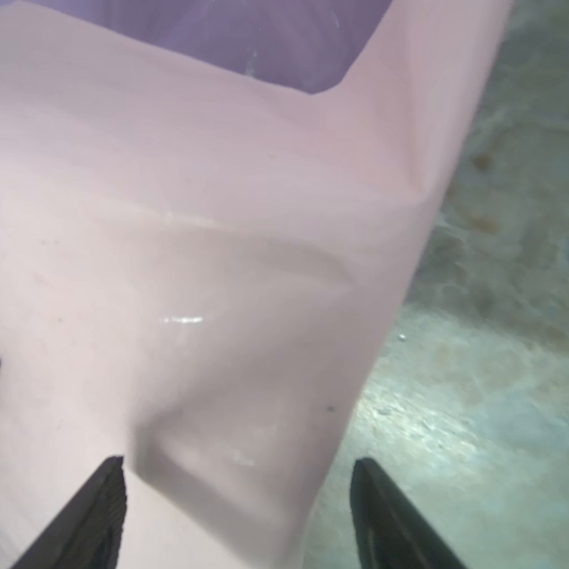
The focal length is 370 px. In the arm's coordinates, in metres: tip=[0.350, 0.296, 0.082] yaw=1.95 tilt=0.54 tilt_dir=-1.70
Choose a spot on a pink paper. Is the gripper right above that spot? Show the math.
Pink paper: pixel (165, 222)
Going straight down, the gripper lands at: (310, 365)
Gap right in the picture ≈ -0.005 m
Gap up in the picture ≈ 0.062 m
Picture right, in the arm's axes = (cos(yaw), sin(yaw)) = (cos(1.95), sin(1.95)) = (-0.370, 0.929)
Picture up, in the arm's axes = (-sin(yaw), cos(yaw)) = (-0.929, -0.370)
Move = gap right × picture right + gap up × picture up = -0.005 × (-0.370, 0.929) + 0.062 × (-0.929, -0.370) = (-0.056, -0.028) m
New position = tip + move = (0.350, 0.296) + (-0.056, -0.028) = (0.294, 0.268) m
Distance to move = √((-0.056)² + (-0.028)²) = 0.063 m
Lined up (within 0.02 m)? 0.063 ≥ 0.02, so no
